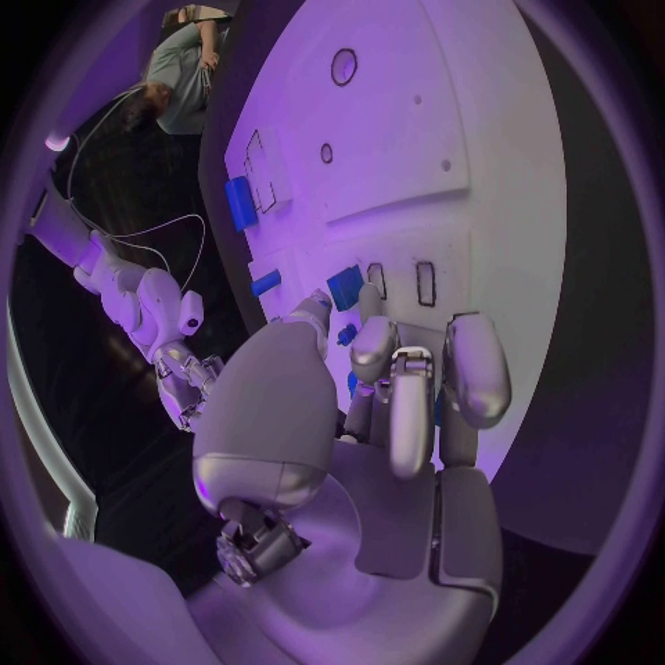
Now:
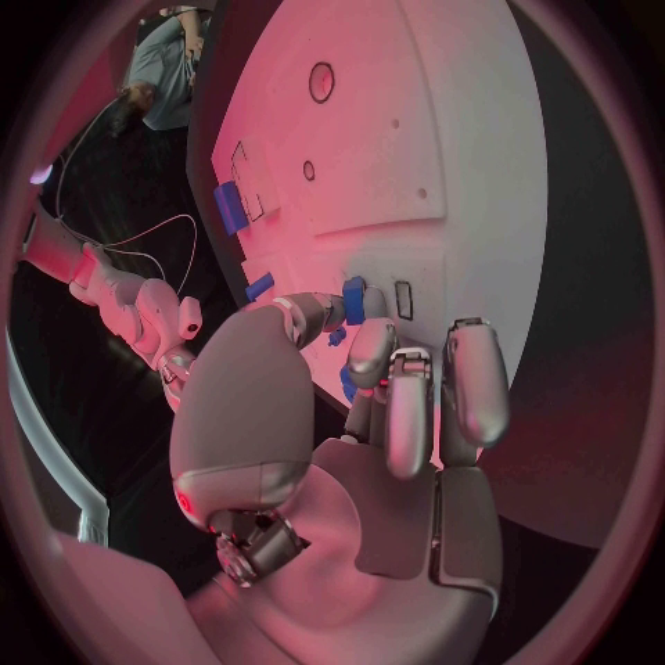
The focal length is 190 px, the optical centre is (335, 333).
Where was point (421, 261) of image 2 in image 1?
[445, 237]
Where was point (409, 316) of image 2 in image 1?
[431, 302]
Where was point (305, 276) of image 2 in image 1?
[315, 271]
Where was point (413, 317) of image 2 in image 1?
[435, 303]
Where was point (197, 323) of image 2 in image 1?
[198, 319]
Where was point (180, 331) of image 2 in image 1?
[180, 325]
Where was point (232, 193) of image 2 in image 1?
[243, 187]
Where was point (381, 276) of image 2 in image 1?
[401, 258]
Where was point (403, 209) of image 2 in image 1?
[426, 183]
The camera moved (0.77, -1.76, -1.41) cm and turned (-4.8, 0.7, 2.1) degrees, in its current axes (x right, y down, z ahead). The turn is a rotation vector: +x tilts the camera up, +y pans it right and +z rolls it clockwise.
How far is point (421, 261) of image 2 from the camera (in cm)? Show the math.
Same point in image 1: (445, 237)
Lens distortion: too large to triangulate
Depth: about 9.7 cm
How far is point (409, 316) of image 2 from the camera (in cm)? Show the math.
Same point in image 1: (431, 302)
Lens distortion: too large to triangulate
Depth: about 12.2 cm
